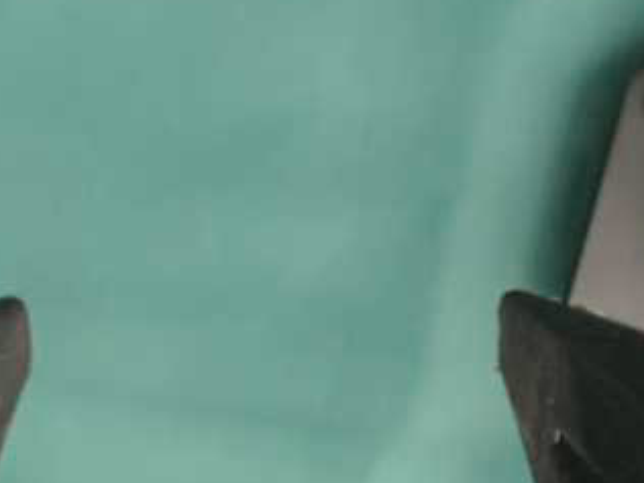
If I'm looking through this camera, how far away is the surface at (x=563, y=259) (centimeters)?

41cm.

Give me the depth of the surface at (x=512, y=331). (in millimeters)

160mm.

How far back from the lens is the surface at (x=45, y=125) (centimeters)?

39cm.

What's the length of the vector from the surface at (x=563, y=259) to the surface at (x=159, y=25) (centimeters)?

14cm.

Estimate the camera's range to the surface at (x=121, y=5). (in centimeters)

38cm.

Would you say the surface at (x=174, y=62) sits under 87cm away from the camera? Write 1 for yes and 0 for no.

1

